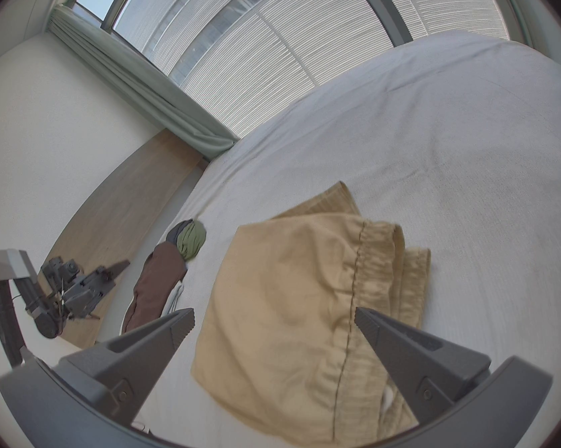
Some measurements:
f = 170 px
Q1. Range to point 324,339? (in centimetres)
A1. 12.4 centimetres

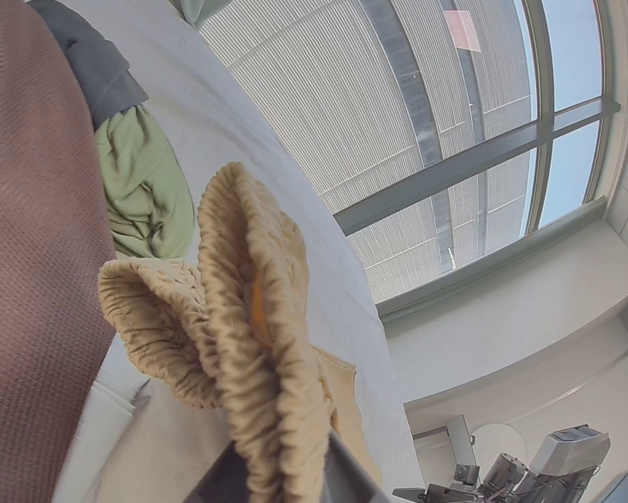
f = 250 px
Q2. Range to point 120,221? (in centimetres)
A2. 14.2 centimetres

